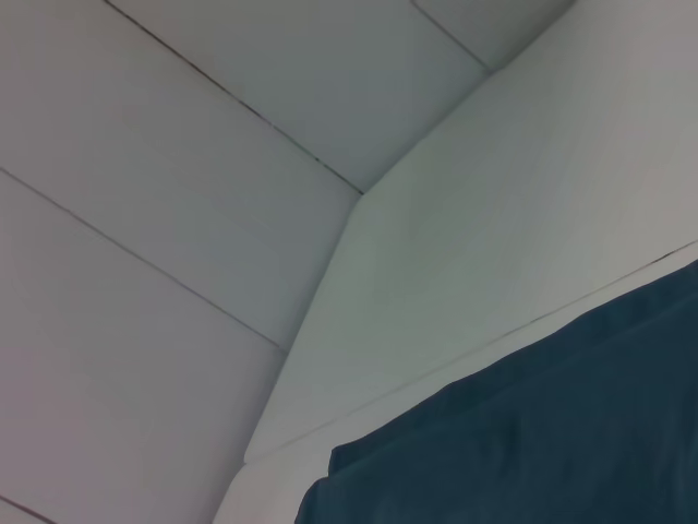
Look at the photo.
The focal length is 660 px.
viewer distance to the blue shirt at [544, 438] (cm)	43
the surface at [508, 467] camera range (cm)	44
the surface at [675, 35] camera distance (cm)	60
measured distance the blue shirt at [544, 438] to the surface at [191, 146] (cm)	90
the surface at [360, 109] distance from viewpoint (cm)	116
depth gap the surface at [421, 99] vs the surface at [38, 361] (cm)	19
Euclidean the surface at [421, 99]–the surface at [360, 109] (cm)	12
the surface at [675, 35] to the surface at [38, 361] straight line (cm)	86
